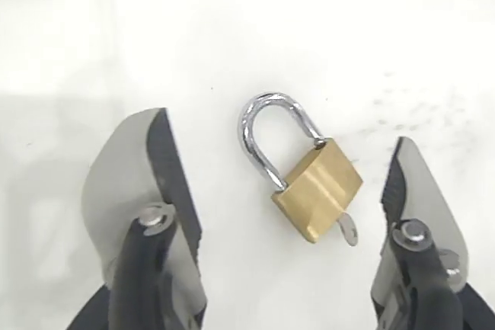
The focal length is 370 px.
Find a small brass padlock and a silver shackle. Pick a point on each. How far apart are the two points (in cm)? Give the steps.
Small brass padlock: pixel (317, 193), depth ≈ 18.4 cm
Silver shackle: pixel (245, 126), depth ≈ 17.4 cm
Offset in the image plane ≈ 4.8 cm
Depth offset = 18.4 - 17.4 = 1.0 cm
Straight-line distance = sqrt(offset in the image plane^2 + depth offset^2) = sqrt(4.8^2 + 1.0^2) = 4.9 cm
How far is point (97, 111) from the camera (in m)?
0.144
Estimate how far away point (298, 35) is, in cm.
19.0
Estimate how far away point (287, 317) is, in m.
0.194
